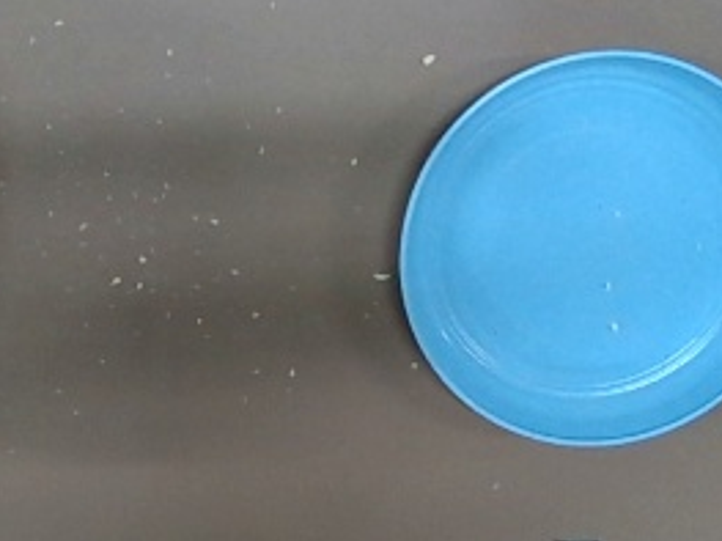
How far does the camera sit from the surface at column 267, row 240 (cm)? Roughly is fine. 53 centimetres
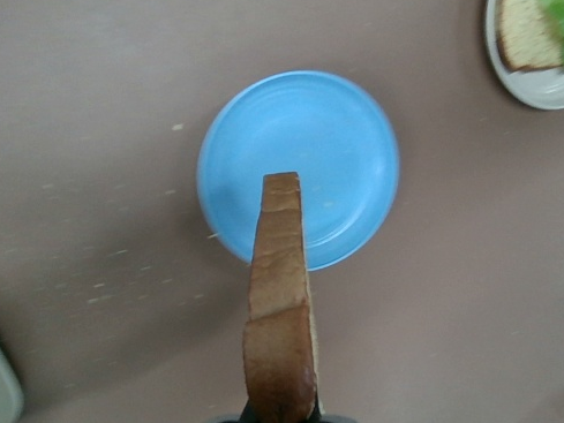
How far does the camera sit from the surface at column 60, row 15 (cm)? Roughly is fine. 38 centimetres
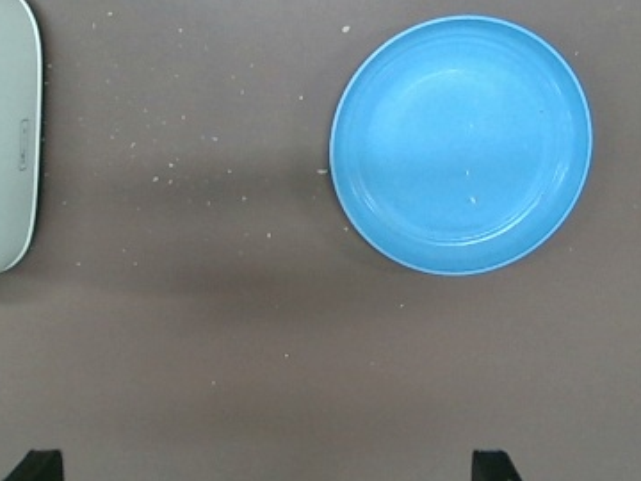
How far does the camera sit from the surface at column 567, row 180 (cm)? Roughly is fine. 54 centimetres
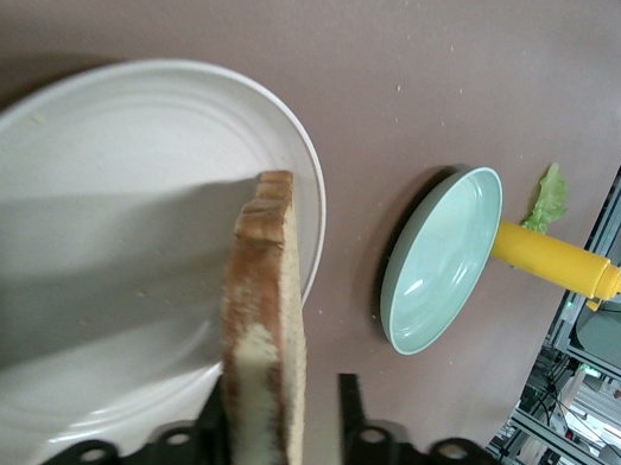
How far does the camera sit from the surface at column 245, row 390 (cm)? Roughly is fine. 13 centimetres
